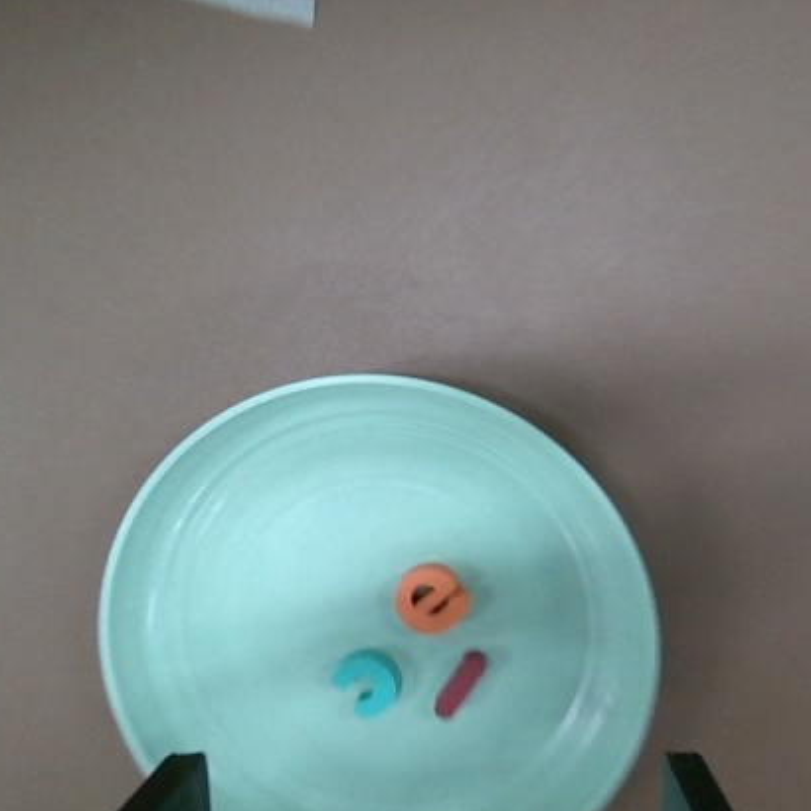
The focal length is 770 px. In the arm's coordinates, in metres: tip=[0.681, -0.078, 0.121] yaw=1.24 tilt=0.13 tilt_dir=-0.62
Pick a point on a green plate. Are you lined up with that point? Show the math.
Green plate: pixel (264, 550)
Spot straight below the gripper: (470, 581)
Offset right in the picture ≈ -0.075 m
Offset up in the picture ≈ 0.012 m
Picture right, in the arm's axes = (cos(yaw), sin(yaw)) = (cos(1.24), sin(1.24)) = (0.325, 0.946)
Picture up, in the arm's axes = (-sin(yaw), cos(yaw)) = (-0.946, 0.325)
Move = offset right * picture right + offset up * picture up = -0.075 * (0.325, 0.946) + 0.012 * (-0.946, 0.325) = (-0.036, -0.067) m
Target = tip + move = (0.681, -0.078) + (-0.036, -0.067) = (0.645, -0.145) m
Length of the move = sqrt((-0.036)^2 + (-0.067)^2) = 0.076 m
Lined up (within 0.02 m)? 0.076 >= 0.02, so no
